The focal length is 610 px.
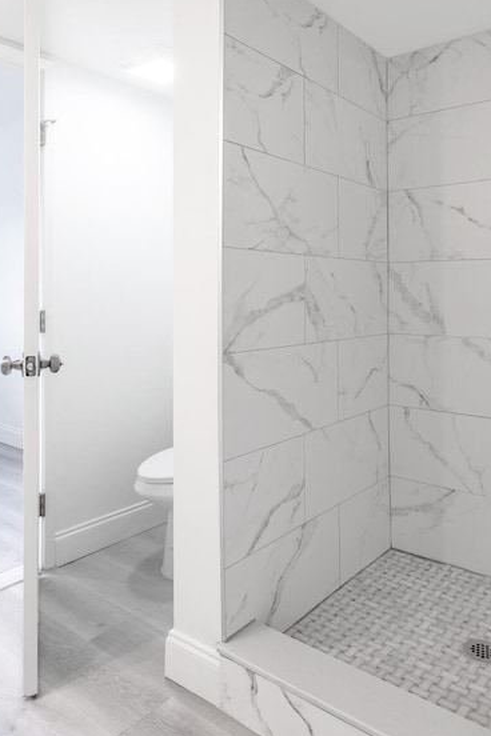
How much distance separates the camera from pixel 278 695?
6.00 ft

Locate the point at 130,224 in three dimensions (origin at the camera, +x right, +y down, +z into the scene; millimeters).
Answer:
(-581, -737, 3042)

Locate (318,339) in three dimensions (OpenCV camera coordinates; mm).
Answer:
(274, -116, 2261)

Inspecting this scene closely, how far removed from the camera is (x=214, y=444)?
75.5 inches

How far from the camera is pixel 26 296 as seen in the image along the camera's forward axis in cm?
188

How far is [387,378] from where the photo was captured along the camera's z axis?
2.75m

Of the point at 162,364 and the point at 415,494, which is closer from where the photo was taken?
the point at 415,494

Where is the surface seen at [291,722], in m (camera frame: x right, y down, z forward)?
(0.13, 0.95, 1.81)

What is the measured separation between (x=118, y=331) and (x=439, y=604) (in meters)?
1.86

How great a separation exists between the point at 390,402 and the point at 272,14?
5.55 feet

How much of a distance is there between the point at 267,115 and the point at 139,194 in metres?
1.28

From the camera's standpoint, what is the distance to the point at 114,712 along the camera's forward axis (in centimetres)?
199

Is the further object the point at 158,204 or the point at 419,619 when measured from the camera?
the point at 158,204

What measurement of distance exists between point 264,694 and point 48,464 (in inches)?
56.4

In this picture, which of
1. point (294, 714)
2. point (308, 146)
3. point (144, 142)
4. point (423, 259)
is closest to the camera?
point (294, 714)

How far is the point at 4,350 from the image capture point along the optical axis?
188 inches

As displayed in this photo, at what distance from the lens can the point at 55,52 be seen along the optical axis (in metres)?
2.60

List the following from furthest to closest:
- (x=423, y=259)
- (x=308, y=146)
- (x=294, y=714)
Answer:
(x=423, y=259) > (x=308, y=146) > (x=294, y=714)

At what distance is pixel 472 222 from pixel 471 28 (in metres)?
0.79

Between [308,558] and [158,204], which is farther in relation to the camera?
[158,204]

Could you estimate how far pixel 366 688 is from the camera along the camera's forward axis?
1791mm

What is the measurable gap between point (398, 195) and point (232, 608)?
1.77 metres

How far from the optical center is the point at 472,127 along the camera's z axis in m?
2.34
